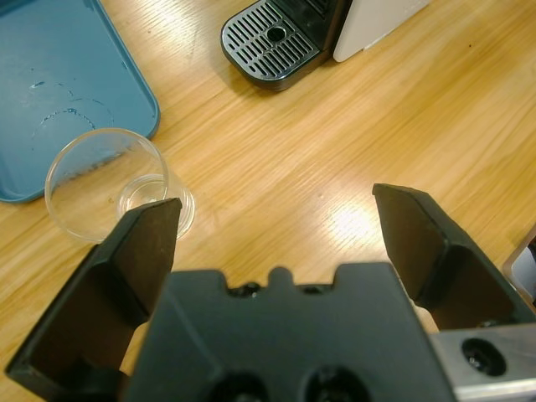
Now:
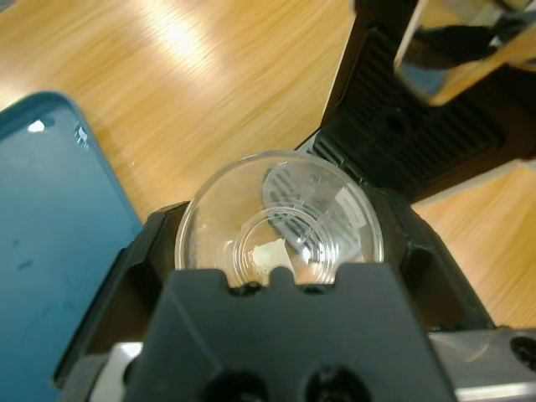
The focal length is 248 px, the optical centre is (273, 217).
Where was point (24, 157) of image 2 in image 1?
[44, 15]
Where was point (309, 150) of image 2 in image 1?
[258, 8]
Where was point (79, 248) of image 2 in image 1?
[82, 75]
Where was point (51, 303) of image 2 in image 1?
[58, 111]
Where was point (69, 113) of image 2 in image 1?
out of view
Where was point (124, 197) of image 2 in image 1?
[118, 38]
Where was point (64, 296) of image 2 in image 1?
[68, 106]
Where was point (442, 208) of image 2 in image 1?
[357, 69]
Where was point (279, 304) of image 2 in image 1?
on the gripper
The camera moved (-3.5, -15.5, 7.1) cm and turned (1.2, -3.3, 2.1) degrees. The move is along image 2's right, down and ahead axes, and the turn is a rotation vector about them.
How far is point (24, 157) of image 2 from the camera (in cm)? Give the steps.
In image 1: (44, 15)
Lens distortion: too large to triangulate
Estimated depth ≈ 20.1 cm
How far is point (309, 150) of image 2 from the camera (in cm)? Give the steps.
In image 1: (258, 8)
Lens distortion: small
Corrected for the turn = (258, 8) rotated by (-1.2, 3.3, -2.1) degrees = (265, 18)
Parallax in y = 18 − 150 = -132 px
Pixels from centre = 18 − 217 = -199 px
Depth = (focal length × move down − pixels from centre × move ahead) ÷ parallax = (248 × (-15.5) − (-199) × 7.1) ÷ (-132) = (-3844 − (-1412.9)) ÷ (-132) = -2431.1 ÷ (-132) = 18.4 cm
